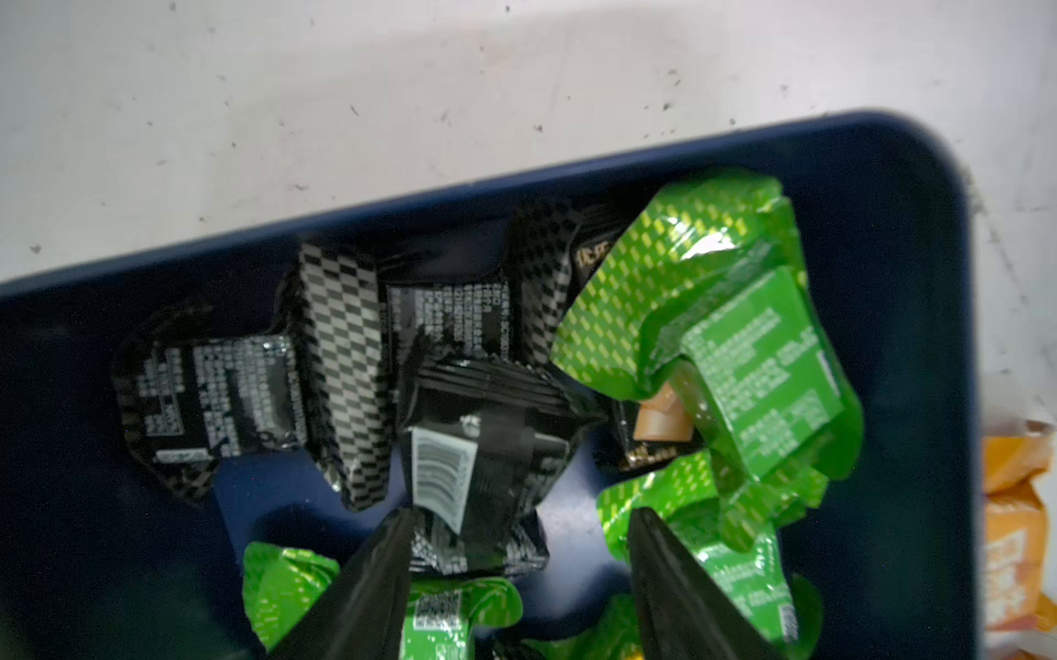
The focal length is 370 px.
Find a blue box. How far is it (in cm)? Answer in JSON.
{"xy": [119, 573], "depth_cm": 8.7}
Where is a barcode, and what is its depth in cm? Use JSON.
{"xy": [442, 455], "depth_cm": 8.3}
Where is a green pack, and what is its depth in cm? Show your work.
Position in the image: (695, 310)
Edges: (627, 231), (852, 467)
Span in pixels = sqrt((852 - 627)^2 + (467 - 231)^2) = 326 px
Physical span: about 8.0 cm
Depth = focal length * physical span / span in pixels = 370 * 8.0 / 326 = 9.1 cm
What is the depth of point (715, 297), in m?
0.090
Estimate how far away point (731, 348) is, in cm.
8.6
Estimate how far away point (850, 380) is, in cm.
9.5
